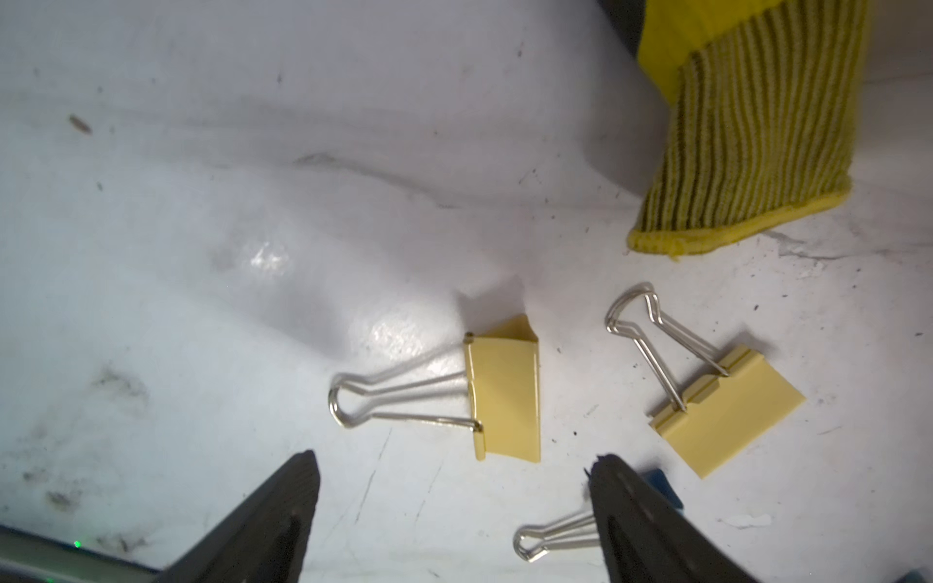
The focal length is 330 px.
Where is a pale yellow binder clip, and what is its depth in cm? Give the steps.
Location: (714, 418)
Endpoints: (619, 297), (754, 439)
Size in pixels = sqrt((754 - 619)^2 + (439 - 297)^2) = 196 px
Actual size: about 8.3 cm
Distance = focal length * actual size / size in pixels = 330 * 8.3 / 196 = 14.0 cm
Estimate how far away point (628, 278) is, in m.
0.125
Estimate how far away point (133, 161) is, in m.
0.094
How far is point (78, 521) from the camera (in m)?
0.135
